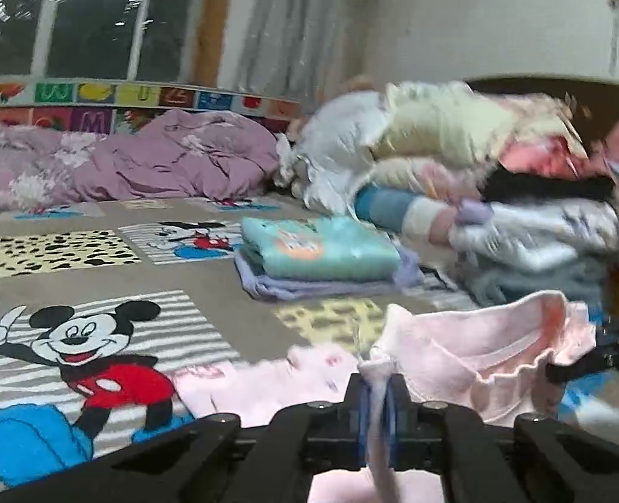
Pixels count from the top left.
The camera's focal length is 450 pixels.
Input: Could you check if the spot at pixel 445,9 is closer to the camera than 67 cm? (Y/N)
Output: N
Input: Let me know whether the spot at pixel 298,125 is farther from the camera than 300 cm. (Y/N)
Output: N
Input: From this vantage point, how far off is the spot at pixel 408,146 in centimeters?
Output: about 110.0 cm
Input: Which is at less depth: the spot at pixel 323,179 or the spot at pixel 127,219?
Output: the spot at pixel 127,219
